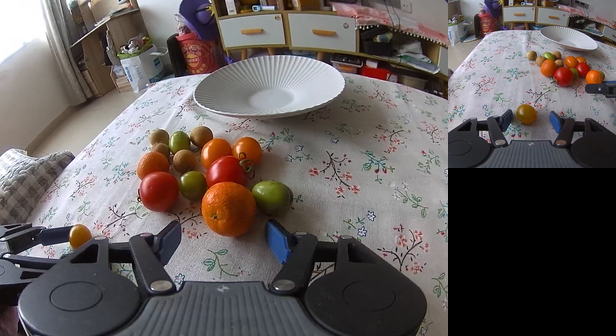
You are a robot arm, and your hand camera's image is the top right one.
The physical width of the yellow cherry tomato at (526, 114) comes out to 3.1cm.
